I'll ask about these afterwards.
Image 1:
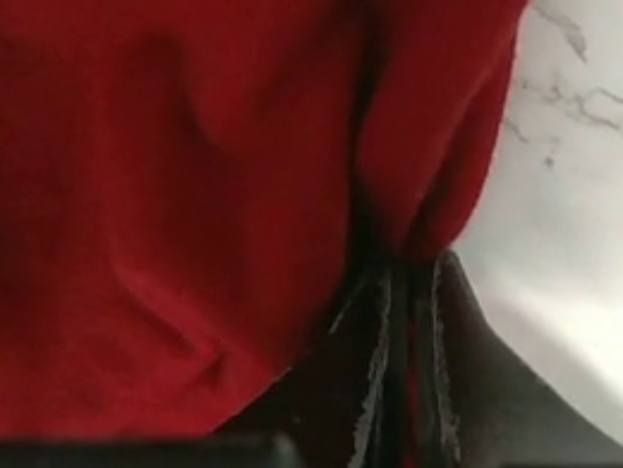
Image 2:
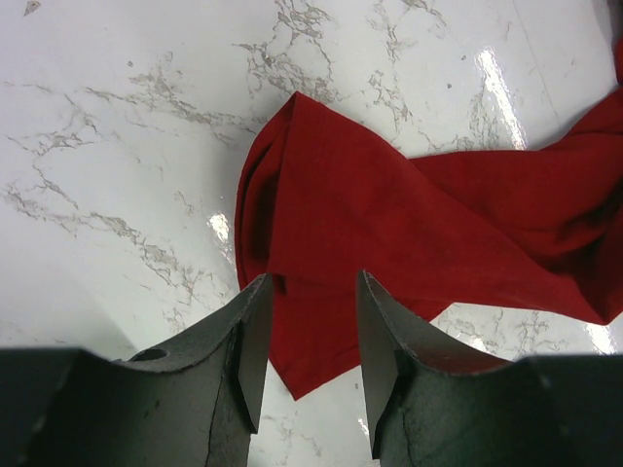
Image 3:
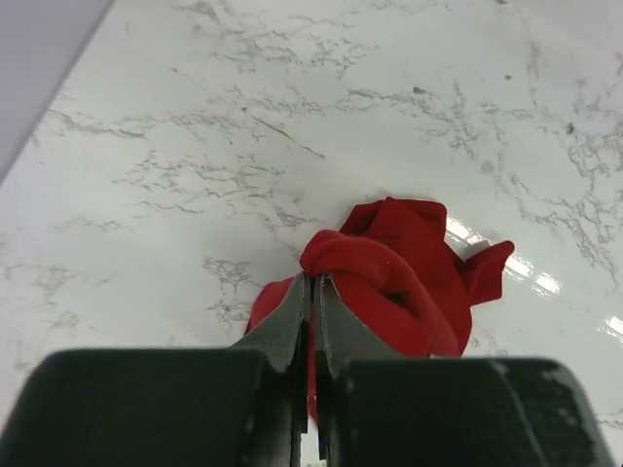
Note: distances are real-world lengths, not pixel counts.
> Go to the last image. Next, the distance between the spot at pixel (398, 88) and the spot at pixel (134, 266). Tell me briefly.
roughly 0.328 m
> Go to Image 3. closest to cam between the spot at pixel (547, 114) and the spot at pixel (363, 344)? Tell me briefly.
The spot at pixel (363, 344) is the nearer one.
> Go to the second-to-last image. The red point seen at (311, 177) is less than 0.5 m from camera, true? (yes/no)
Yes
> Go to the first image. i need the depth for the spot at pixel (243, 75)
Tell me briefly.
I'd say 0.116 m.
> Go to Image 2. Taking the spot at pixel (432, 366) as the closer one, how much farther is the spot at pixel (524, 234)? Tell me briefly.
0.239 m.
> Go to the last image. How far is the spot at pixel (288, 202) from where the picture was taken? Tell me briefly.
Maybe 0.391 m.
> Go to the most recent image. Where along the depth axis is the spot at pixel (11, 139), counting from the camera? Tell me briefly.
0.372 m from the camera.
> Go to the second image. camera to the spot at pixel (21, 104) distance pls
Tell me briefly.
The camera is 0.243 m from the spot at pixel (21, 104).
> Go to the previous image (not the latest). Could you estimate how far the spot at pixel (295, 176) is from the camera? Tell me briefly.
The camera is 0.247 m from the spot at pixel (295, 176).
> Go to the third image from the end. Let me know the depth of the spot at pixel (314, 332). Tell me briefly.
Its depth is about 0.135 m.
